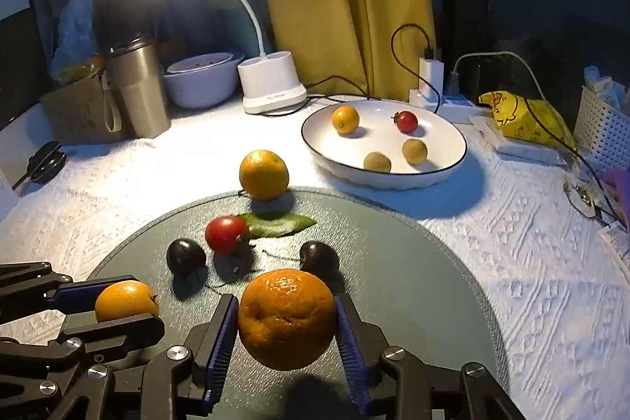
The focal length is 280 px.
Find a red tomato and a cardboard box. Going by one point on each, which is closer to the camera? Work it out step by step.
Red tomato: at (226, 233), depth ~ 18.9 cm
Cardboard box: at (78, 110), depth ~ 37.0 cm
Depths: 18.9 < 37.0
Closer: red tomato
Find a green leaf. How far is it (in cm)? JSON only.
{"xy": [280, 223], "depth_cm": 22.1}
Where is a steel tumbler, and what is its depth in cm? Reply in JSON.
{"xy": [138, 85], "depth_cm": 32.8}
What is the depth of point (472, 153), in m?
0.273
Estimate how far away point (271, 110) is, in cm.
40.5
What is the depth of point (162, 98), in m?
0.374
